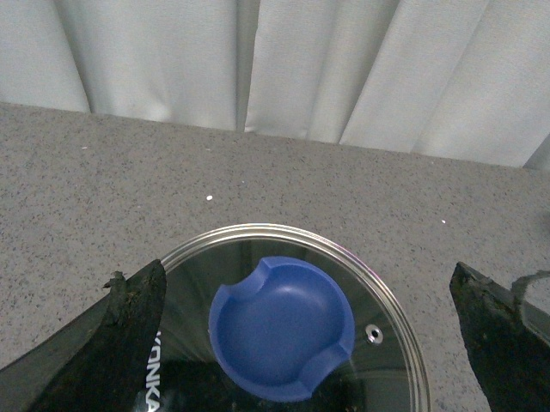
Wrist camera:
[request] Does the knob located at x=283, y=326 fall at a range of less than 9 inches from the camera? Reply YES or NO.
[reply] YES.
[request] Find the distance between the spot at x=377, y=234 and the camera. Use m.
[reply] 0.353 metres.
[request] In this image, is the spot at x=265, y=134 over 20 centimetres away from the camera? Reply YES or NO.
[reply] YES.
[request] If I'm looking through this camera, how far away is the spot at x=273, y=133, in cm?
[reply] 43.7 centimetres.
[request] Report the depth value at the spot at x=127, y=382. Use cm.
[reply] 8.0 centimetres.
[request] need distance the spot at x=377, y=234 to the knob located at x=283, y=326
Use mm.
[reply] 238 millimetres.
